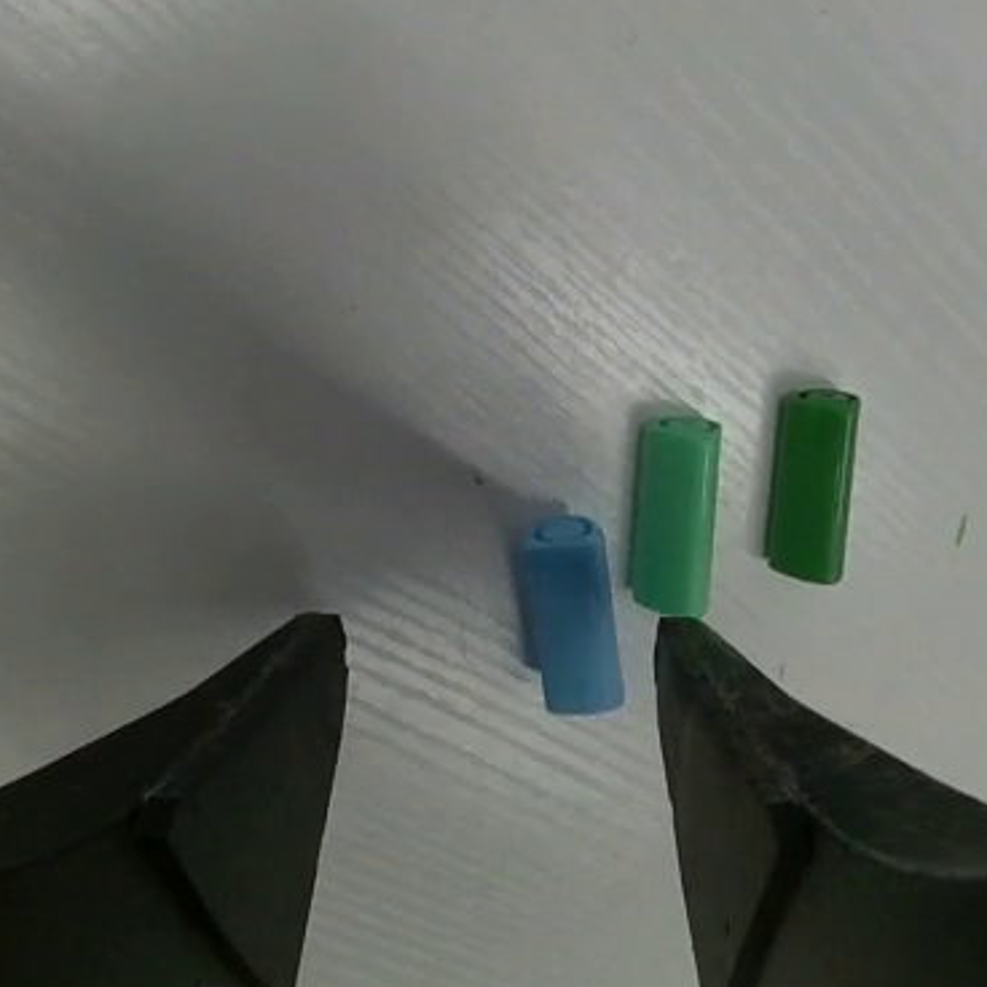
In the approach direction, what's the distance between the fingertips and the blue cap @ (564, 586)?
Around 10 mm
